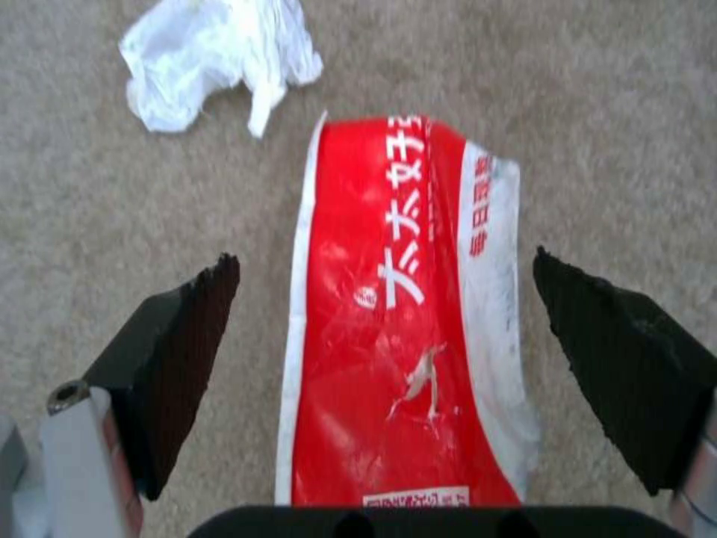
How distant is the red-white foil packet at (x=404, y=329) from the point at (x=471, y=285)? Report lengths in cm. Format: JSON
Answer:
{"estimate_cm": 3.6}
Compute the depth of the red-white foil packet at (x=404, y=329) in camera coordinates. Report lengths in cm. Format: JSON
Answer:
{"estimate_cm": 14.9}
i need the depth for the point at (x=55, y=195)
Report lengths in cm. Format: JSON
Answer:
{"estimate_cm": 18.9}
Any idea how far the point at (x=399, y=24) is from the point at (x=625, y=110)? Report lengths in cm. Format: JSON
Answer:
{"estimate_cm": 14.6}
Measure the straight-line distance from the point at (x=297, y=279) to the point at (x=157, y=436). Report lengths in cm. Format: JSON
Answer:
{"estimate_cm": 8.9}
